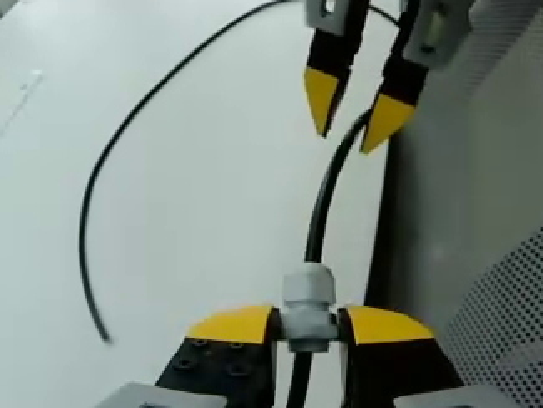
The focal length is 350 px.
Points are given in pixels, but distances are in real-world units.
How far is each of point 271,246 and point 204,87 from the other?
211mm

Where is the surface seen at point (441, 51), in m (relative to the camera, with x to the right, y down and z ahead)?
(0.079, -0.069, 0.139)

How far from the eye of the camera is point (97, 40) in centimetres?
50.4

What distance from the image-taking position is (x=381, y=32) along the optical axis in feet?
1.24

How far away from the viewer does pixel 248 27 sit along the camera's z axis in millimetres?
429

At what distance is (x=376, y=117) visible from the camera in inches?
7.07

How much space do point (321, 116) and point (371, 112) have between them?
0.101 ft

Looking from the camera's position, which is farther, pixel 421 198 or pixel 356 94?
pixel 356 94

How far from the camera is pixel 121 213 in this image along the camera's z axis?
0.33m

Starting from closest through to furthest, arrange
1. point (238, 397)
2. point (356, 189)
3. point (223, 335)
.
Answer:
point (238, 397)
point (223, 335)
point (356, 189)

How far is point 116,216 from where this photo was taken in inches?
12.87

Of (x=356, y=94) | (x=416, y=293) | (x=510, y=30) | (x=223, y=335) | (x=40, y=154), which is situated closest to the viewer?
(x=223, y=335)

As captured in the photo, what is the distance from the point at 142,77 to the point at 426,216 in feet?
1.24

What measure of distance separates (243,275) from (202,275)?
3.4 cm

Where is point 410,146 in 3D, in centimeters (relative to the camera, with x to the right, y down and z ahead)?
(12.1, -4.8, 28.9)

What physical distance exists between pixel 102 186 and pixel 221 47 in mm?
227

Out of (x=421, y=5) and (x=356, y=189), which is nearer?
(x=421, y=5)

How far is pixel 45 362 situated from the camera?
266 millimetres

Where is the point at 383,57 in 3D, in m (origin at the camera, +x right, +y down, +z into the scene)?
(0.124, -0.162, 0.356)

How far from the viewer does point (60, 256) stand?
0.32 meters

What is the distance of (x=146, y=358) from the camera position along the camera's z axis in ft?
0.84

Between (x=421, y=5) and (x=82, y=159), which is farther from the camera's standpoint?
(x=82, y=159)

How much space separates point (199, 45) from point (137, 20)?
0.18 metres
